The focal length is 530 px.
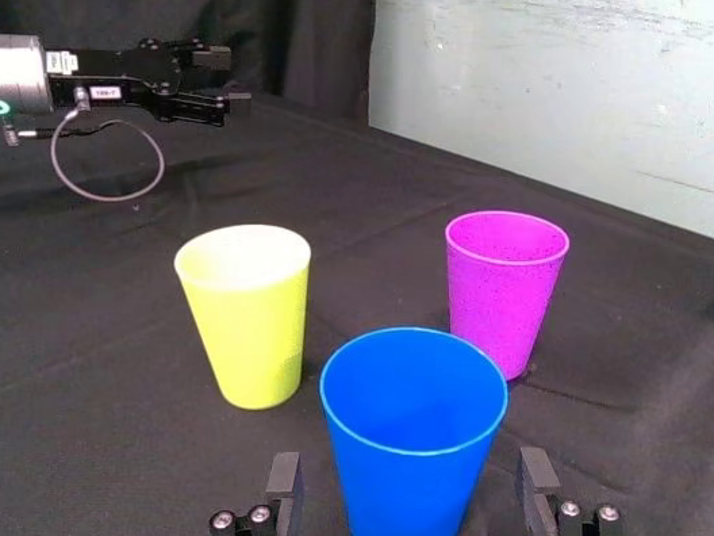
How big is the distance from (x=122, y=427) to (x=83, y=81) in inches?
11.04

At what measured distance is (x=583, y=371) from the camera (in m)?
0.31

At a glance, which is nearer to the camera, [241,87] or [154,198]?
[154,198]

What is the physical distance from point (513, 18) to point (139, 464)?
0.81 metres

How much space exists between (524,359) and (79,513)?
0.23m

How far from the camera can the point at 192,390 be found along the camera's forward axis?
0.29 meters

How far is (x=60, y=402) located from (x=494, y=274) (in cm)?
23.8

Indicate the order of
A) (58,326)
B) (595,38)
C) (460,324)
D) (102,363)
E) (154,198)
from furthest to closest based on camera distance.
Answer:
(595,38) > (154,198) > (58,326) > (102,363) > (460,324)

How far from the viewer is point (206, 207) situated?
0.51m

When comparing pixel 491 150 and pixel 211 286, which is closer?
pixel 211 286

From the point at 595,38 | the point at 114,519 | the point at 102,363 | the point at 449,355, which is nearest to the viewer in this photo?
the point at 449,355

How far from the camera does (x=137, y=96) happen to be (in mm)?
437

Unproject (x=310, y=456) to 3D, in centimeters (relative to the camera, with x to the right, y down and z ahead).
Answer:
(-2.3, 9.1, 25.3)

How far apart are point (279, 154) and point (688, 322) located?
458 mm

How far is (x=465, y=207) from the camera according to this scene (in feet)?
1.67

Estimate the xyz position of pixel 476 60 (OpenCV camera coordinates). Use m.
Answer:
(0.198, -0.342, 0.889)

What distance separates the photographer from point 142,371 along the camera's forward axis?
12.10 inches

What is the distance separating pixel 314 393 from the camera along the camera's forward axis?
0.955ft

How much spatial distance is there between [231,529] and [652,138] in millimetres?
751

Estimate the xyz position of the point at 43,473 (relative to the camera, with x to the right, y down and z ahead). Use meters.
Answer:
(-0.146, 0.095, 0.246)

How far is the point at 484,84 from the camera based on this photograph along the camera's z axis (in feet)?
2.92

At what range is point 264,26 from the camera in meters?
0.90

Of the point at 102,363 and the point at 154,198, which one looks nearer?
the point at 102,363
